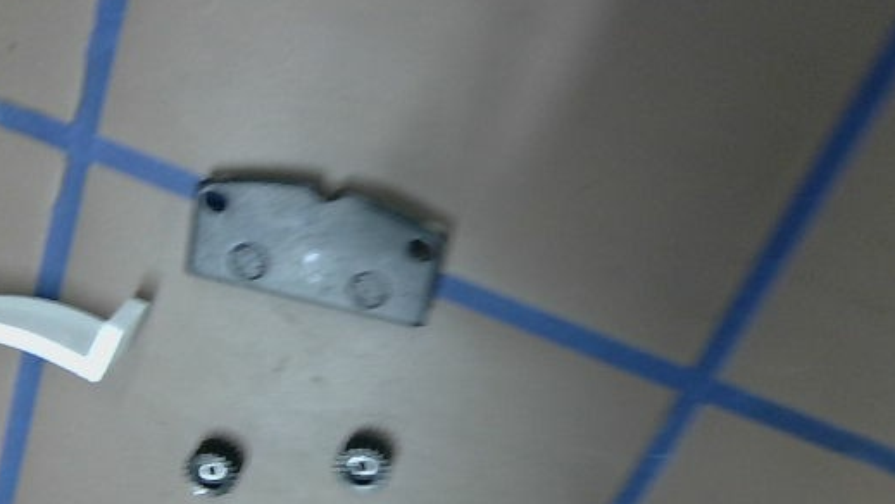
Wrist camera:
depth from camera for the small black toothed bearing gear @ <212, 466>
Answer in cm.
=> 35.1 cm
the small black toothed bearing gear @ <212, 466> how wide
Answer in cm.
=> 2.3 cm
